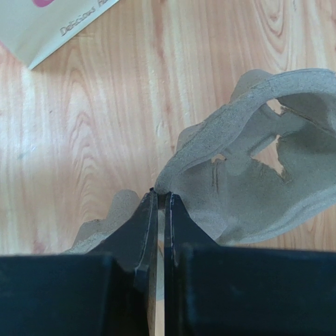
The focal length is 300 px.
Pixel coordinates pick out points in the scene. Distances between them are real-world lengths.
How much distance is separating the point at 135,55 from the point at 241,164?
173mm

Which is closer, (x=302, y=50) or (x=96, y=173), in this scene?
(x=96, y=173)

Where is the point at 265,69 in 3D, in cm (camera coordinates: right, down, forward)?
(9.9, -10.1, 30.8)

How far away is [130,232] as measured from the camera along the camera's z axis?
95mm

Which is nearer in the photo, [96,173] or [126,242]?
[126,242]

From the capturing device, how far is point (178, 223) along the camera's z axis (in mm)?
104

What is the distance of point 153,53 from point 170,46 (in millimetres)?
19

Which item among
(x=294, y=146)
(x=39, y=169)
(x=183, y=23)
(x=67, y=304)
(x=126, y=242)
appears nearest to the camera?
(x=67, y=304)

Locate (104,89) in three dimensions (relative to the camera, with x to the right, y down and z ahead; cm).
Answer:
(-6.1, -7.5, 28.7)

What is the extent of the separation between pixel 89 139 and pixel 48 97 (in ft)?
0.18

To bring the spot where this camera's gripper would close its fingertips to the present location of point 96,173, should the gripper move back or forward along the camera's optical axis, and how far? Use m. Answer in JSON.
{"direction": "forward", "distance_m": 0.135}

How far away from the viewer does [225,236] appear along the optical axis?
175 millimetres

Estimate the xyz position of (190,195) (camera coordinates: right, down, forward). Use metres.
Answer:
(0.012, 0.015, 0.162)

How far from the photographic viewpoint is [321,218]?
0.31 meters

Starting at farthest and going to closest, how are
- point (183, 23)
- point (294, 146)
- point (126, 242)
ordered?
point (183, 23) → point (294, 146) → point (126, 242)

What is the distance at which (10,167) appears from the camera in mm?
274

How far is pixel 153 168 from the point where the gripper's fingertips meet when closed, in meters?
0.14

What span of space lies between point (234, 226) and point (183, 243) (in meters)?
0.10

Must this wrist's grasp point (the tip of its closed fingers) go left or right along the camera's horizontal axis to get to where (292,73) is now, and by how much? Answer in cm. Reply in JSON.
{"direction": "right", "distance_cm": 5.0}

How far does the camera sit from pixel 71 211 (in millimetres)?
280

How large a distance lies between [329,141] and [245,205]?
5.7 cm

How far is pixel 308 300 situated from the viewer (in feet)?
0.10

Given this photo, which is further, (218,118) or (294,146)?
(294,146)

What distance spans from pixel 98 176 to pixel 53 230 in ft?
0.21

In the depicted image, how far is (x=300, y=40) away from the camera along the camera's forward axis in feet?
1.03

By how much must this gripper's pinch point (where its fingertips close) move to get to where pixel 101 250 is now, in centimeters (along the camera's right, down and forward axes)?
(-1.3, 0.6, -6.8)

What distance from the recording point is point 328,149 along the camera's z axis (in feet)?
0.52
